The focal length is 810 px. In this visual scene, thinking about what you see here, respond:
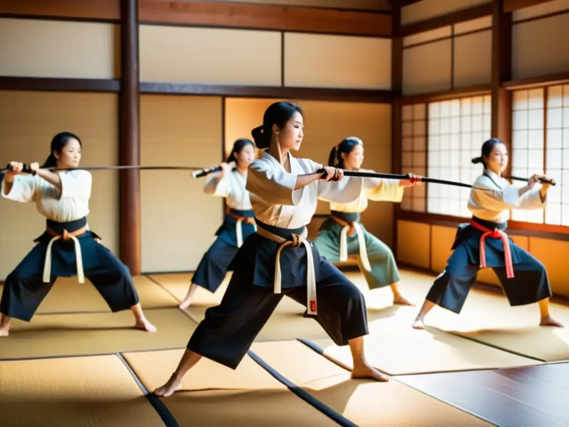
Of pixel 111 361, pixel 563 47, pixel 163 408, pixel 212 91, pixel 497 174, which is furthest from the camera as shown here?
pixel 212 91

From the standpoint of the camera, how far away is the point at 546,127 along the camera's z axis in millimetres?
6137

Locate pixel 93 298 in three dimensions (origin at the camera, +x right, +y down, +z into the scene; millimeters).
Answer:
(-1394, 619, 5945)

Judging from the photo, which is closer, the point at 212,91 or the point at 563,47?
the point at 563,47

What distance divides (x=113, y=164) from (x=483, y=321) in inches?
142

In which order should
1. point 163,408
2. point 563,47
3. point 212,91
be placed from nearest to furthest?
1. point 163,408
2. point 563,47
3. point 212,91

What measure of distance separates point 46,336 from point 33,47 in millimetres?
3134

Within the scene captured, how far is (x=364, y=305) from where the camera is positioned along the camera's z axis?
3.56m

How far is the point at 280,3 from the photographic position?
24.4 feet

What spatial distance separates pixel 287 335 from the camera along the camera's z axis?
4621 millimetres

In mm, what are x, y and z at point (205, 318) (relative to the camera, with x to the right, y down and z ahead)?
(-333, 444, 3447)

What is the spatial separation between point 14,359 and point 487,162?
2.88m

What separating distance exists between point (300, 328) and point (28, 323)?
5.47 ft

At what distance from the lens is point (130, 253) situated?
7148 millimetres

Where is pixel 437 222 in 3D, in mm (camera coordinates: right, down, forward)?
(1370, 77, 7285)

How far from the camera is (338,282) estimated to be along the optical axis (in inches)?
139

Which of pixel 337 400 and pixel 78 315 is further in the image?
pixel 78 315

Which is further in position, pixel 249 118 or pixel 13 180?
pixel 249 118

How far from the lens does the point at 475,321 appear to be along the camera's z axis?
505 cm

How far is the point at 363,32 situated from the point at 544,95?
2.18 m

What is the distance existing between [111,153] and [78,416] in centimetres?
430

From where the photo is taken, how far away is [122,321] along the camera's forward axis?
16.6ft

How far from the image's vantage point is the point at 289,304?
18.6ft
